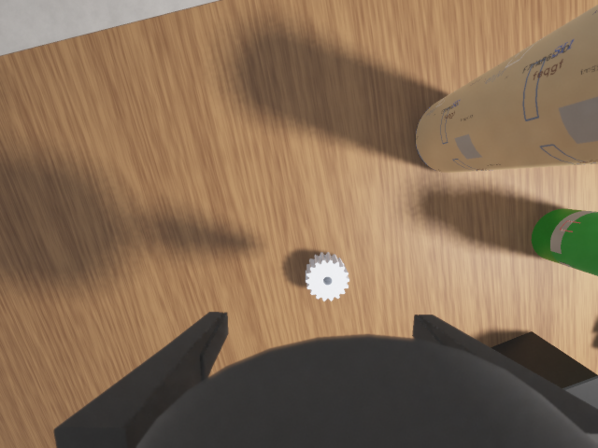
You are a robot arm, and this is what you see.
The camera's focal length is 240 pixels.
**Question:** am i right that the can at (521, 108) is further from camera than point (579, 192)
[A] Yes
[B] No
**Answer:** [B] No

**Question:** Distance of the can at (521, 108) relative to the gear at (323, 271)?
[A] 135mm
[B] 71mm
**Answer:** [A] 135mm

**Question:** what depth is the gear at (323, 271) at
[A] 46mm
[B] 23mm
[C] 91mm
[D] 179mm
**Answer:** [D] 179mm

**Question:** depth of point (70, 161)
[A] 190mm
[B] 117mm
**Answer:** [A] 190mm

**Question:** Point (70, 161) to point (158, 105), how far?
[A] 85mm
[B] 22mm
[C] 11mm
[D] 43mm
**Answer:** [A] 85mm

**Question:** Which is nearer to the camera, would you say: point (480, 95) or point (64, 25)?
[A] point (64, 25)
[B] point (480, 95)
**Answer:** [B] point (480, 95)

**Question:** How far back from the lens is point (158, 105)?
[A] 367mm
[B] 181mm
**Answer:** [B] 181mm

